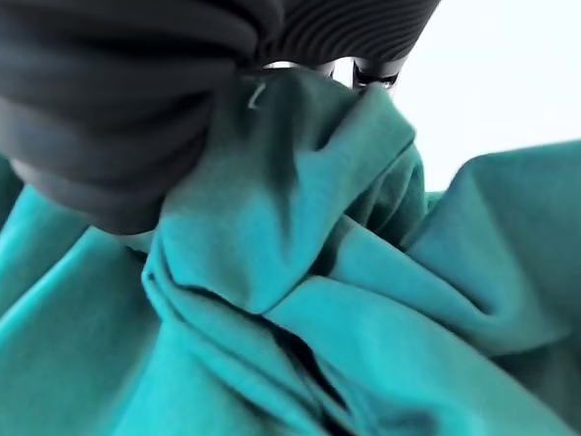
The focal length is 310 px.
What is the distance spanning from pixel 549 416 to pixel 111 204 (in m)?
0.11

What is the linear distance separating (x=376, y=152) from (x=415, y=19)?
37 mm

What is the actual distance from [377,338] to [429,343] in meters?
0.01

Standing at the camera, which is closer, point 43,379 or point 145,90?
point 145,90

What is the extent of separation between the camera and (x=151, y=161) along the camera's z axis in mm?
64

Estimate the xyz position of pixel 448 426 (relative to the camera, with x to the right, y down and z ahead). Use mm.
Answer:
(32, 43, 63)

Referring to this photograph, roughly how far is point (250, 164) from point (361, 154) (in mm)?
26

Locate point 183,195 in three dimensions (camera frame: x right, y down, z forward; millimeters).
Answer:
(-26, -5, 73)

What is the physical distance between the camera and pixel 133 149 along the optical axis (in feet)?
0.20

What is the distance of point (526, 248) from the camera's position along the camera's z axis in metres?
0.08

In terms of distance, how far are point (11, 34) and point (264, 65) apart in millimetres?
53

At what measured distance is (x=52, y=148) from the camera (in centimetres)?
5.5

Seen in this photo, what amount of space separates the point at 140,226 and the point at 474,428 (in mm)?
86

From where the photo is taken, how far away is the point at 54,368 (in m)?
0.08

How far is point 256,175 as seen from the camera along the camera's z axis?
0.07 metres

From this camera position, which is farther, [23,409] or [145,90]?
[23,409]

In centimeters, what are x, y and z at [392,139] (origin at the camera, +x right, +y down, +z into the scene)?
(2.5, -1.9, 7.8)

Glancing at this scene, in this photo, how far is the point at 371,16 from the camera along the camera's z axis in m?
0.08

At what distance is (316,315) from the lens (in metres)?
0.07

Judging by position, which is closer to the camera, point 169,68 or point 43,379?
point 169,68

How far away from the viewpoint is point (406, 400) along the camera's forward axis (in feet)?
0.21
